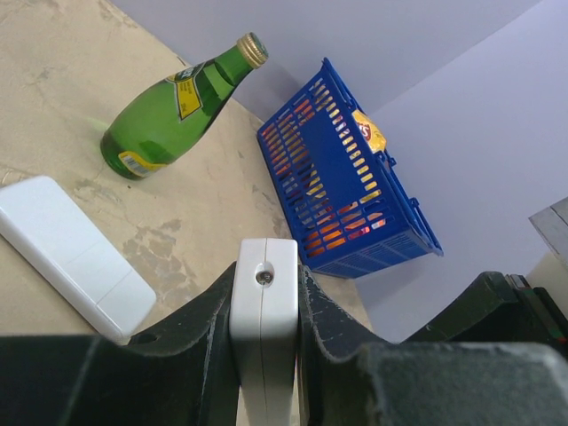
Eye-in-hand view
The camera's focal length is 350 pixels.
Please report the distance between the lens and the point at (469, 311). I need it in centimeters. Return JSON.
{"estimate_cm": 18.5}
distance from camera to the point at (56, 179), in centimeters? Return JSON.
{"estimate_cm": 28.4}
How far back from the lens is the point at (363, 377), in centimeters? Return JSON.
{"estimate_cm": 3.5}
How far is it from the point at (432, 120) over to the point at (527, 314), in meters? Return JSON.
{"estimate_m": 0.770}
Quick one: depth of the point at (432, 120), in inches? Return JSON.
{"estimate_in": 33.3}
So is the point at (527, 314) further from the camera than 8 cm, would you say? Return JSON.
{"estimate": true}
